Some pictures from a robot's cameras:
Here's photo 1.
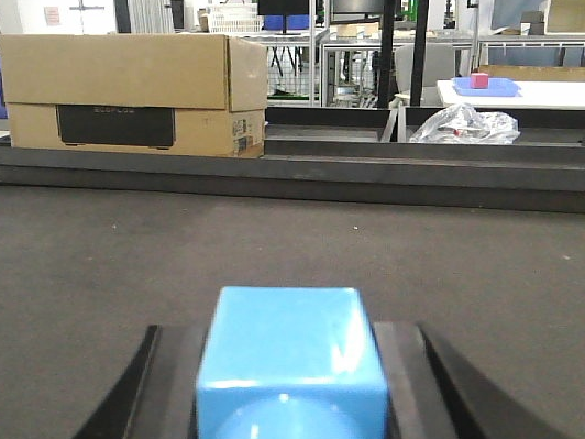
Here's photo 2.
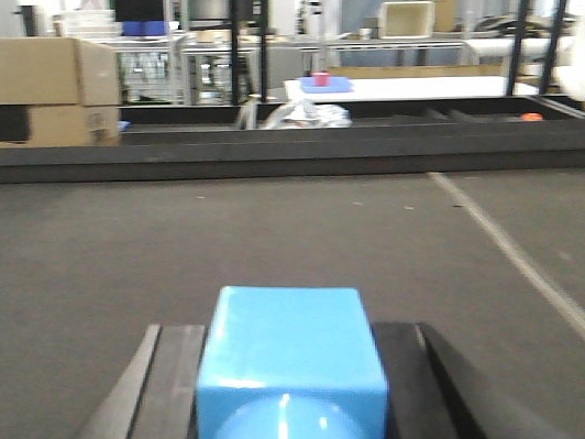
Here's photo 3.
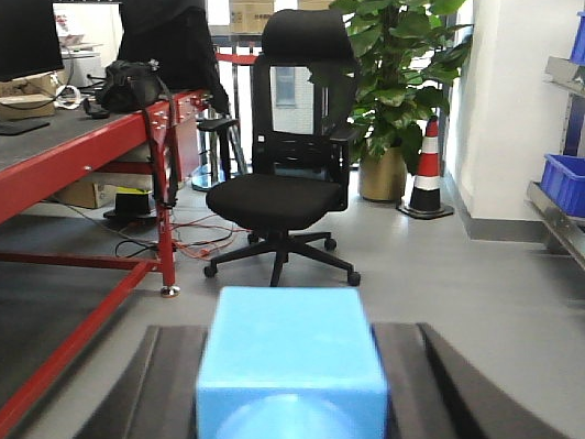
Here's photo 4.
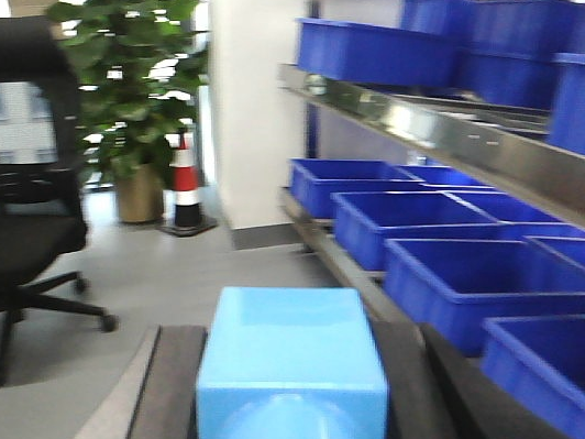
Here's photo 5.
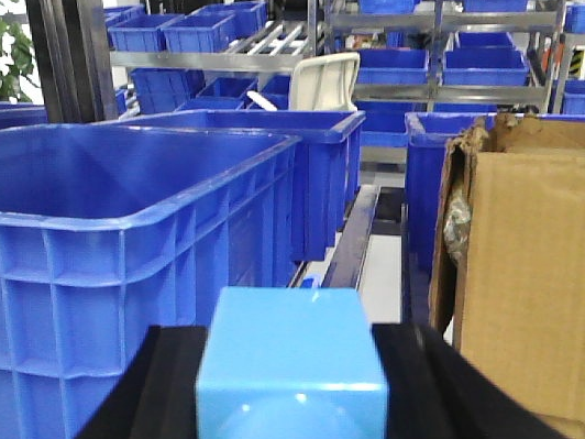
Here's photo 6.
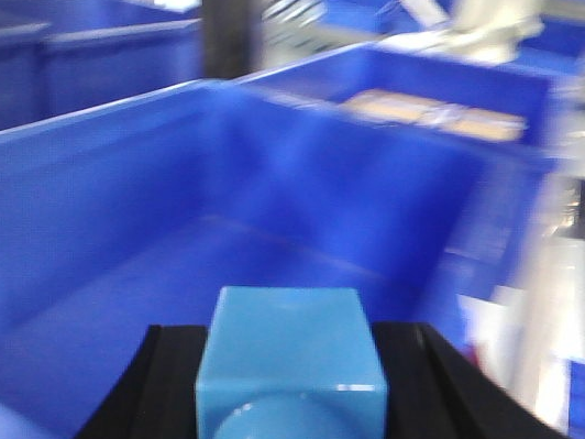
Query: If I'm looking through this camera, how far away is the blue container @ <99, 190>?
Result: about 46.8 cm
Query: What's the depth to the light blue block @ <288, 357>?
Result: about 9.3 cm
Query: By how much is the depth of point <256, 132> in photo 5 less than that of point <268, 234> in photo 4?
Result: 218.9 cm
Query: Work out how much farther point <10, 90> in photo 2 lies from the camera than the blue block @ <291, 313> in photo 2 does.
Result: about 96.5 cm
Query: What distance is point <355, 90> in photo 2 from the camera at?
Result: about 225.9 cm
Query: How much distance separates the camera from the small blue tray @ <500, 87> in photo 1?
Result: about 202.4 cm
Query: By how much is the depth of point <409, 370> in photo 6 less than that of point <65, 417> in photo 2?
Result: 41.5 cm
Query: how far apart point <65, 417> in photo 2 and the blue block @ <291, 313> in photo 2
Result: about 48.8 cm
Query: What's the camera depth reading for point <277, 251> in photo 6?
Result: about 58.7 cm
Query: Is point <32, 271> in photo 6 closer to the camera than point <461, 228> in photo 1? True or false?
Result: true
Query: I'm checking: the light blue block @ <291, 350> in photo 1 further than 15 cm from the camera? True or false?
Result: false
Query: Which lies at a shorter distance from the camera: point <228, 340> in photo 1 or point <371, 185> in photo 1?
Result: point <228, 340> in photo 1
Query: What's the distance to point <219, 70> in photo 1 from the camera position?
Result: about 96.2 cm
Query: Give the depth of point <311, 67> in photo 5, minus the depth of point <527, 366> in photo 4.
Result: 117.6 cm
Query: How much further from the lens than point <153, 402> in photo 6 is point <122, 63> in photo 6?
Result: about 70.6 cm
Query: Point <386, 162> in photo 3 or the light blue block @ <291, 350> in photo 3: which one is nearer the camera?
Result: the light blue block @ <291, 350> in photo 3
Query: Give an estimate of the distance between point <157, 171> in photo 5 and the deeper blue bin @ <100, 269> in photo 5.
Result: about 43.6 cm
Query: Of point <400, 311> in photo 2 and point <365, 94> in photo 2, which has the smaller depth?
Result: point <400, 311> in photo 2
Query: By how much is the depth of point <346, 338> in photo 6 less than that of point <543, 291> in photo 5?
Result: 22.7 cm
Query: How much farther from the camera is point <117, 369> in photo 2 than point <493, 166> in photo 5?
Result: 26.0 cm
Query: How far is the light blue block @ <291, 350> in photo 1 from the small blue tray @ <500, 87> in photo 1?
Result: about 213.6 cm
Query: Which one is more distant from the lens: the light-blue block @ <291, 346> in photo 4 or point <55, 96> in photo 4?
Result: point <55, 96> in photo 4
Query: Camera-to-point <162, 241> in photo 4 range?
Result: about 292.9 cm
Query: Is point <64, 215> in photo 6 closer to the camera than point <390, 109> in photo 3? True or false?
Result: true
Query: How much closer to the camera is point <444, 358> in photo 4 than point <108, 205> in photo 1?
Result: 89.7 cm
